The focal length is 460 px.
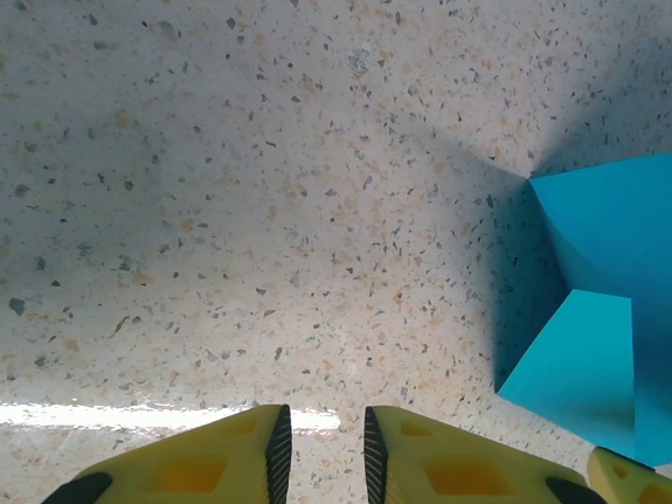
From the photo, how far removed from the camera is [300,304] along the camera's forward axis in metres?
0.146

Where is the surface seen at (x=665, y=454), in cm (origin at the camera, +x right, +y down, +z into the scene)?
(13.8, 8.5, 19.2)

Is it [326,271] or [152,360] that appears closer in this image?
[152,360]

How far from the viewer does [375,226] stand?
0.505ft

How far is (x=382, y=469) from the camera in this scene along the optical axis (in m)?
0.071

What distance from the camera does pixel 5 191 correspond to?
10.6 centimetres

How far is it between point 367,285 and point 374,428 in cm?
8.1

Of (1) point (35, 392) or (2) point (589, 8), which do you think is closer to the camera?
(1) point (35, 392)

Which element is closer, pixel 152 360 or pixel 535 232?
pixel 152 360

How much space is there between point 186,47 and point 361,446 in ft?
0.471

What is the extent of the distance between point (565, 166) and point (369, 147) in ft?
0.308

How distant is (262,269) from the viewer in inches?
5.45

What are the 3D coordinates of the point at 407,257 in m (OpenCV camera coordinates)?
(0.025, 0.002, 0.162)

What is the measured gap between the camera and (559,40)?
0.581ft

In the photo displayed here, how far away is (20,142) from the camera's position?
105mm

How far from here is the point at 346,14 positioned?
0.137 meters

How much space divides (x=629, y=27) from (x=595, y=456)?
175 mm
